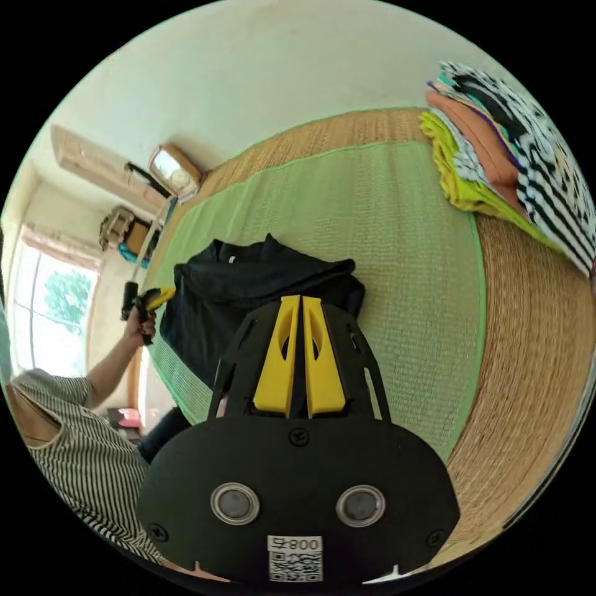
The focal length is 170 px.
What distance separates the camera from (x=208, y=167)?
2.343ft

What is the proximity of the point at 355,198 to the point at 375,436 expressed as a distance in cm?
33.1

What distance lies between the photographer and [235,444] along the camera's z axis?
0.04 m

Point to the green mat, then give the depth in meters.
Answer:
(385,205), 0.237 meters

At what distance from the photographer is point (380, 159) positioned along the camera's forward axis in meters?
0.26

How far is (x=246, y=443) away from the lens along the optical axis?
0.04 m

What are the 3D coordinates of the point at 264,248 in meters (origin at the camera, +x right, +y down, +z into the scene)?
(-0.065, -0.109, 0.336)

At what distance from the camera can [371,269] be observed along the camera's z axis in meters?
0.23

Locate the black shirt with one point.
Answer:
(248, 292)

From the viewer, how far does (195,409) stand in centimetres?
34.1

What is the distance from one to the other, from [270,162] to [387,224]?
1.413ft

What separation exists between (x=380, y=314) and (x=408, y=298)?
0.04m

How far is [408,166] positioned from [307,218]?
8.92 inches

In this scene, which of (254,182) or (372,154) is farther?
(254,182)

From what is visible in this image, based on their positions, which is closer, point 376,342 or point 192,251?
point 376,342

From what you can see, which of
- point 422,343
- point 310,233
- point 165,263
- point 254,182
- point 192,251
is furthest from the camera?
point 165,263

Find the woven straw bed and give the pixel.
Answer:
(534, 347)

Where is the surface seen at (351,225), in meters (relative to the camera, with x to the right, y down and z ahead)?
(0.088, -0.127, 0.262)

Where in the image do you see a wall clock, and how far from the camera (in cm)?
[171, 171], 65.6 cm

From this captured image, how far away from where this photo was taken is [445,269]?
0.576 feet

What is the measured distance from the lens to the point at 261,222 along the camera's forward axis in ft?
1.25
